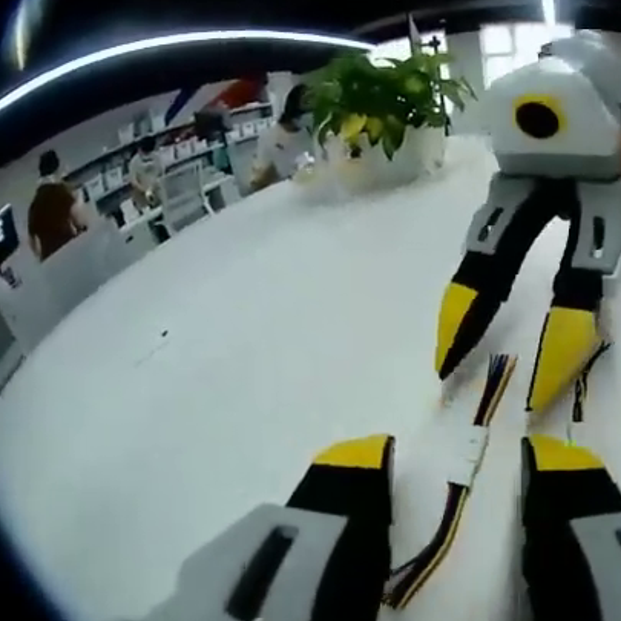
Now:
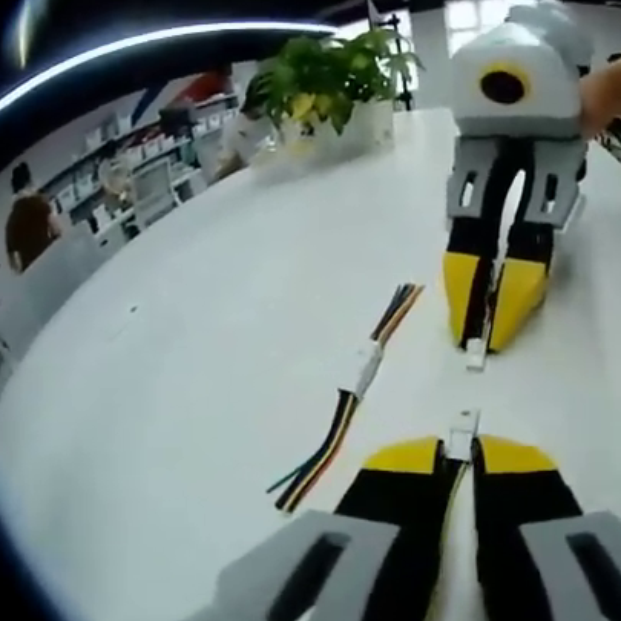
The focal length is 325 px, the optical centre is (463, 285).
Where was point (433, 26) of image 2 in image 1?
[468, 50]
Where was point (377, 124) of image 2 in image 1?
[428, 153]
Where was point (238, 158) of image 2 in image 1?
[273, 170]
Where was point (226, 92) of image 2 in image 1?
[261, 101]
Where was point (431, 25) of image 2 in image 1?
[467, 48]
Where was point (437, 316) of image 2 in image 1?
hidden
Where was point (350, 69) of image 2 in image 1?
[401, 92]
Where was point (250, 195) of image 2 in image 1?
[291, 214]
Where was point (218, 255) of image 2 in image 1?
[262, 280]
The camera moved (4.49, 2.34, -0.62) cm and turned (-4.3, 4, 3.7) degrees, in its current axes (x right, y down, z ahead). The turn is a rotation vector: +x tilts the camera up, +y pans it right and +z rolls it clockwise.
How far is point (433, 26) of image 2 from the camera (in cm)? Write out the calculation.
Match in image 1: (468, 50)
Lens distortion: too large to triangulate
Depth by eye ~ 386.3 cm
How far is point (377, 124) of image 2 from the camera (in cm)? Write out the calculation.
Match in image 1: (428, 153)
Lens distortion: too large to triangulate
Depth by eye ~ 63.1 cm
